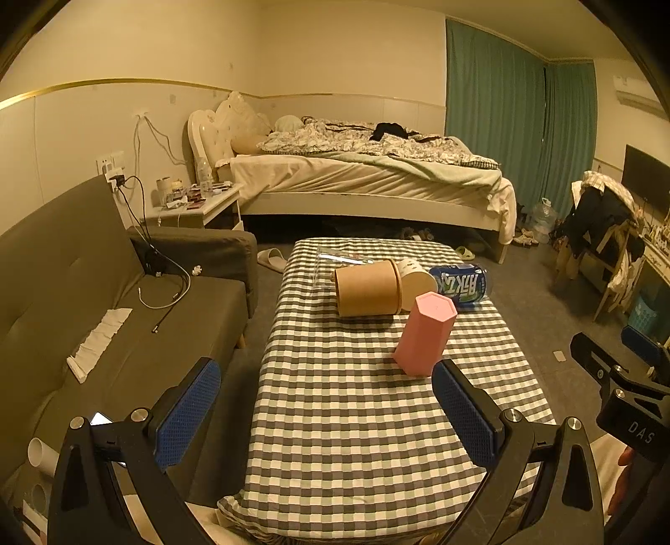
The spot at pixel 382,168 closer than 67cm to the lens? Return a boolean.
false

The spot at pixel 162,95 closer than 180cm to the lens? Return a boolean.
true

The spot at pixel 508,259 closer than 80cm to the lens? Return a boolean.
false

